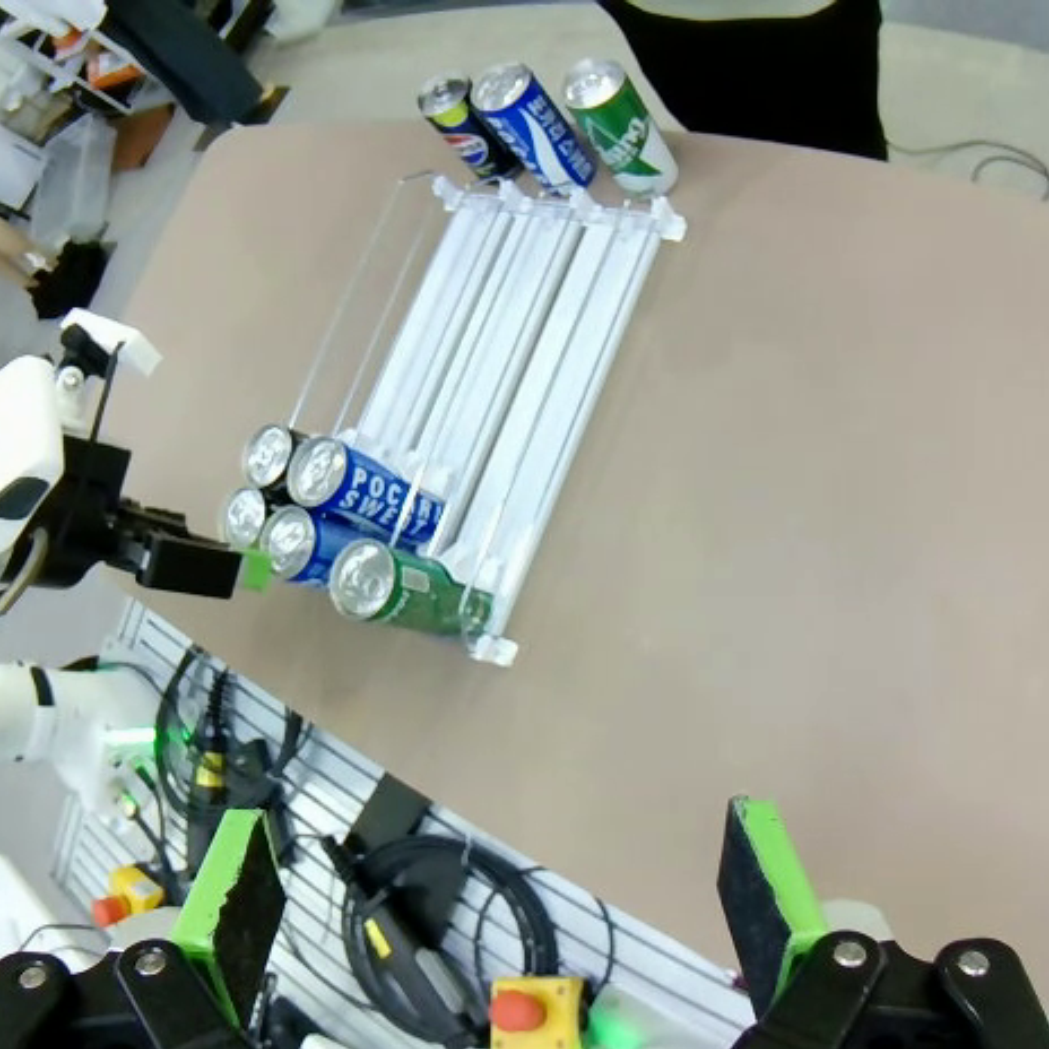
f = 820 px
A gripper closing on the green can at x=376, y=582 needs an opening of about 1.7 inches.
